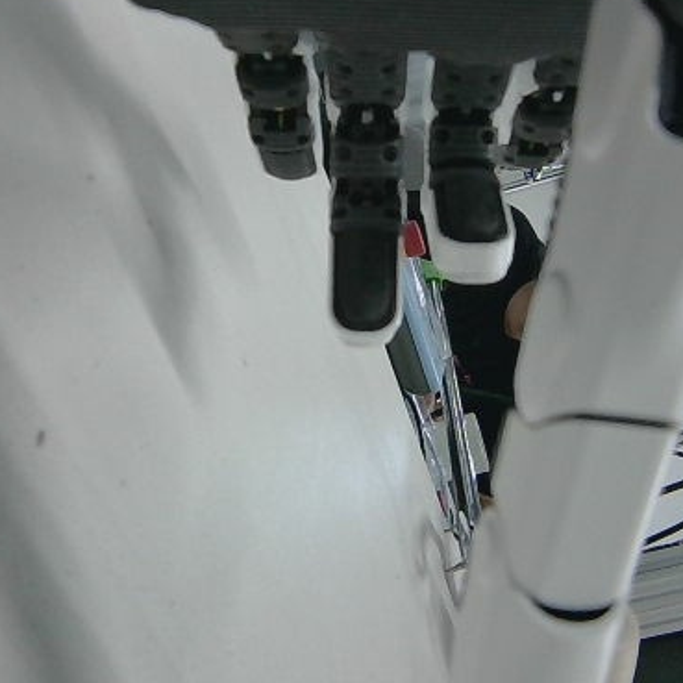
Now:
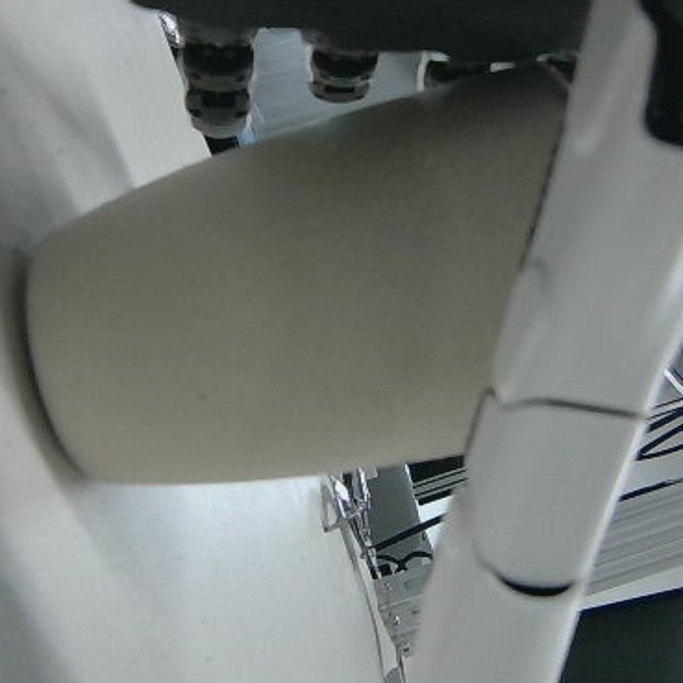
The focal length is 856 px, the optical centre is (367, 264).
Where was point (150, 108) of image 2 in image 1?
hidden
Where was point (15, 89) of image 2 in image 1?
[103, 173]
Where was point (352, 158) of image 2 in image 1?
moved
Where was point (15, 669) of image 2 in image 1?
out of view
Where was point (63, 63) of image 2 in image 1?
[160, 124]
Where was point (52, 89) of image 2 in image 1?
[145, 158]
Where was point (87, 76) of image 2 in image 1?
[187, 129]
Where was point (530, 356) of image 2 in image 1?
moved
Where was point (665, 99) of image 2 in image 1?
moved
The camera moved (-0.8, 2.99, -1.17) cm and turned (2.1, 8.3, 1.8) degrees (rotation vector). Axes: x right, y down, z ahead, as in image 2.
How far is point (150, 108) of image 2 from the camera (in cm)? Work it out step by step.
Match in image 1: hidden, so can't triangulate
Estimated depth ≈ 38.3 cm
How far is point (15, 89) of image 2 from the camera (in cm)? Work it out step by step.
Match in image 1: (103, 173)
Lens distortion: small
With the camera's turn undone = (103, 173) rotated by (-2.1, -8.3, -1.8) degrees = (-42, 211)
Shift in y = 211 - 89 = 122 px
Pixels from centre = 211 - 264 = -53 px
Depth = (focal length × move down - pixels from centre × move ahead) / shift = (856 × 2.99 - (-53) × (-1.17)) / 122 = (2559.44 - 62.01) / 122 = 2497.43 / 122 = 20.5 cm
